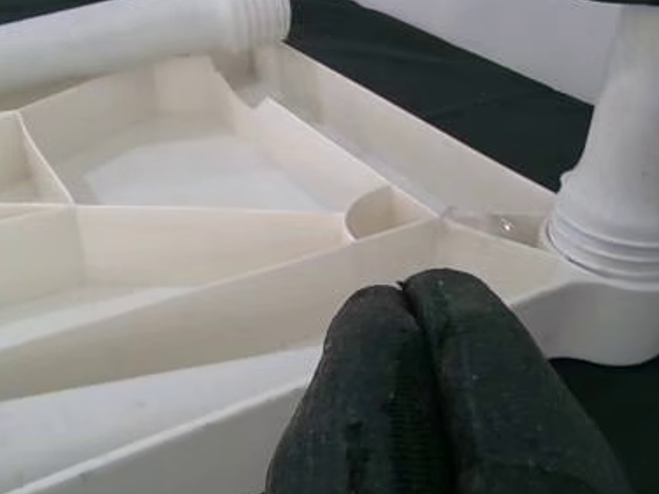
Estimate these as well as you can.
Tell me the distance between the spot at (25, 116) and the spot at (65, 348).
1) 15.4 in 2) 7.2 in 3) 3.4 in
2) 7.2 in
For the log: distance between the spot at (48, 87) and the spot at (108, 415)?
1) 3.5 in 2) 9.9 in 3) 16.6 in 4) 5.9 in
2) 9.9 in
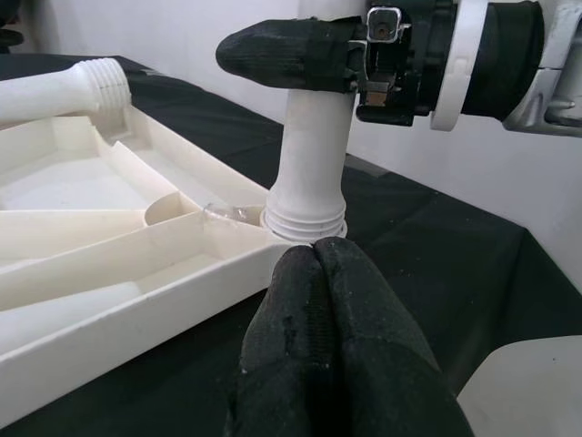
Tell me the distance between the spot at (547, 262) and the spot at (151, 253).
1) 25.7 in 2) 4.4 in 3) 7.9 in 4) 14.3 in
4) 14.3 in
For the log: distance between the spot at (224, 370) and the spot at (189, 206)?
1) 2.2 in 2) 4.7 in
2) 4.7 in
